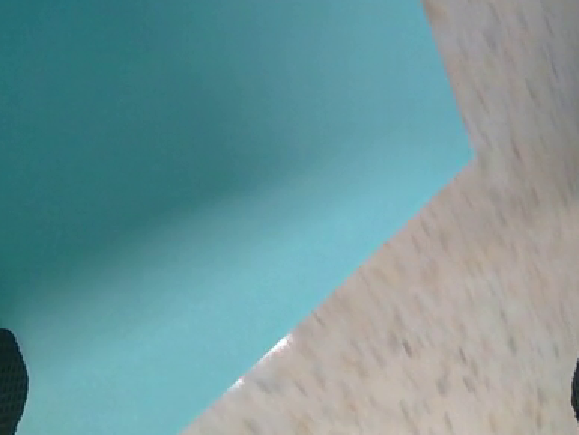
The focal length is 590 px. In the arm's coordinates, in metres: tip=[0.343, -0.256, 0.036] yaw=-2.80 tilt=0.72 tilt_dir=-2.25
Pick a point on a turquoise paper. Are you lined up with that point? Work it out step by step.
Turquoise paper: at (128, 94)
Where the gripper would land if lowered vertically: (212, 308)
Error right in the picture ~ -0.016 m
Error up in the picture ~ 0.043 m
Picture right, in the arm's axes = (cos(yaw), sin(yaw)) = (cos(-2.80), sin(-2.80)) = (-0.942, -0.335)
Picture up, in the arm's axes = (-sin(yaw), cos(yaw)) = (0.335, -0.942)
Move = error right * picture right + error up * picture up = -0.016 * (-0.942, -0.335) + 0.043 * (0.335, -0.942) = (0.029, -0.035) m
Target = tip + move = (0.343, -0.256) + (0.029, -0.035) = (0.372, -0.291) m
Length of the move = sqrt(0.029**2 + (-0.035)**2) = 0.045 m
Lined up (within 0.02 m)? 0.045 >= 0.02, so no
